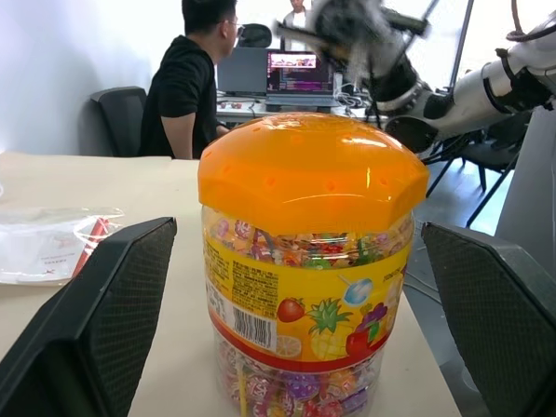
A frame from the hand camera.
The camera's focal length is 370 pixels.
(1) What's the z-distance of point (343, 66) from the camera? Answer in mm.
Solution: 372 millimetres
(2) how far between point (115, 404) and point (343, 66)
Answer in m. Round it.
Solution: 0.37 metres
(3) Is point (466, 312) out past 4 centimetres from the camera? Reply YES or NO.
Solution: YES
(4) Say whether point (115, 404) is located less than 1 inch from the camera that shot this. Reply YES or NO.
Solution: NO
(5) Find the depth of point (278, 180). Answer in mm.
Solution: 167 millimetres
